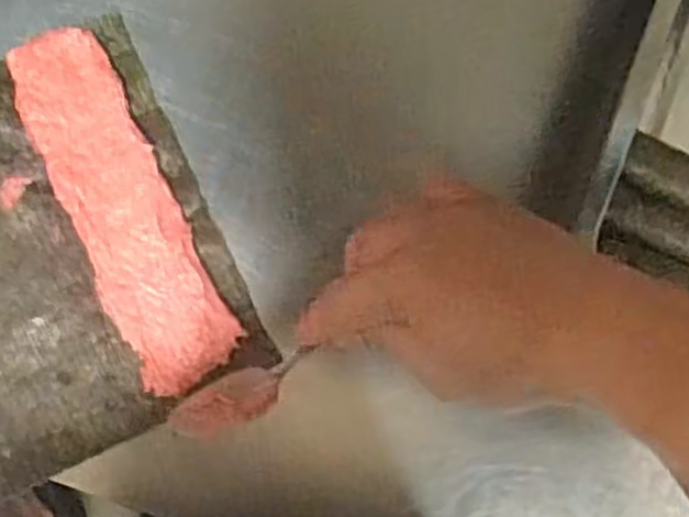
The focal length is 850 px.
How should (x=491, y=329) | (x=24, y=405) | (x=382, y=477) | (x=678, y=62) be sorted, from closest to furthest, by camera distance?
(x=491, y=329), (x=24, y=405), (x=382, y=477), (x=678, y=62)

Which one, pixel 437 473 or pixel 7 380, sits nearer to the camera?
pixel 7 380

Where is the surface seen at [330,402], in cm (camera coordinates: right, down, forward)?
(-0.8, 8.1, 47.5)

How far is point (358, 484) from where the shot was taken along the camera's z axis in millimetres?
471

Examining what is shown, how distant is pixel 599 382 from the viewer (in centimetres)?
33.4

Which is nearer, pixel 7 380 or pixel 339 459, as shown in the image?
pixel 7 380

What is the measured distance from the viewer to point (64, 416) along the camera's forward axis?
0.424 m

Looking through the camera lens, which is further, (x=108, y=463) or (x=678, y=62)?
(x=678, y=62)

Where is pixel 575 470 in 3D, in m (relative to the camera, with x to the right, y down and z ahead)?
(0.131, 0.121, 0.489)

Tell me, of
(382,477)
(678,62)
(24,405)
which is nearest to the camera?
(24,405)

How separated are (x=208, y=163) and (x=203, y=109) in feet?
0.097

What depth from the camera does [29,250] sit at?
1.415ft

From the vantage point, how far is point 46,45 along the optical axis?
433 millimetres

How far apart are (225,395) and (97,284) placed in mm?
89

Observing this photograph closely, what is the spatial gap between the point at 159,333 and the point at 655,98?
1.019ft

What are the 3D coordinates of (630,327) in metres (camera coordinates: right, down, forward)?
(0.108, 0.027, 0.334)

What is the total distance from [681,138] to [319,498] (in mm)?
293

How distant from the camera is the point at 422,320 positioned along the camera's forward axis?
34.6 cm

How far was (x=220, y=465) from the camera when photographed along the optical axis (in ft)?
1.521

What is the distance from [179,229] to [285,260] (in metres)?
0.062

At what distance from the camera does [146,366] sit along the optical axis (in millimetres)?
435

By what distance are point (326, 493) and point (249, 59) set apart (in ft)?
0.800

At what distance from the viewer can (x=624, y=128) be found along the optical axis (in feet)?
1.515
